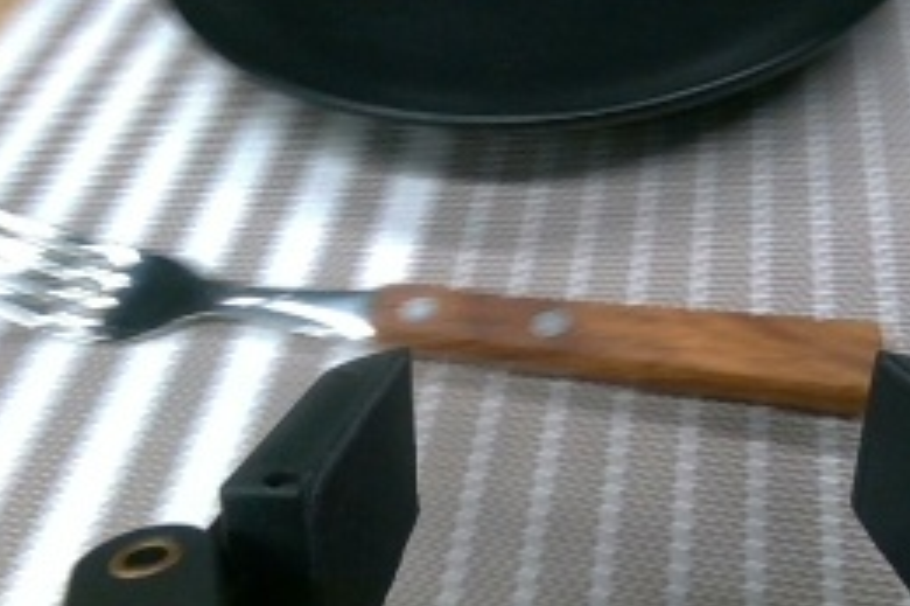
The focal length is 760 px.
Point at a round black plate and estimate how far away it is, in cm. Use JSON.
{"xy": [432, 36], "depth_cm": 19.9}
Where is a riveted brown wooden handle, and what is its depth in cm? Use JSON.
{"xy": [789, 362], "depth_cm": 13.4}
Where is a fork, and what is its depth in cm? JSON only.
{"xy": [92, 292], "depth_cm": 17.3}
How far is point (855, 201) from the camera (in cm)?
16.9
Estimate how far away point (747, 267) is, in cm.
16.2
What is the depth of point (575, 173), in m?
0.180
